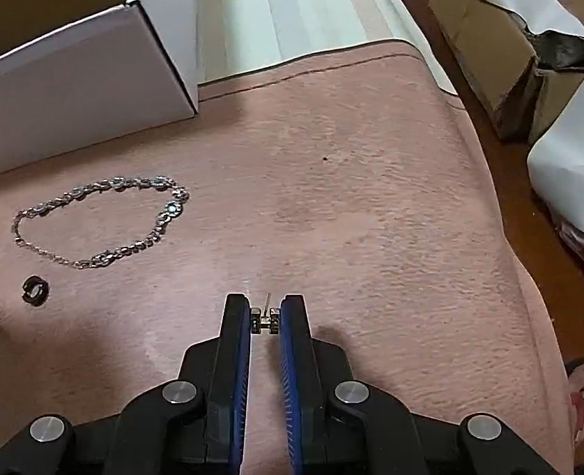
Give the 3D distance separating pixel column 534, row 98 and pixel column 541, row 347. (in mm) 500 mm.
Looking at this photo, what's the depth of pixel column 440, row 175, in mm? 162 mm.
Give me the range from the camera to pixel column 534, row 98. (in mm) 523 mm.
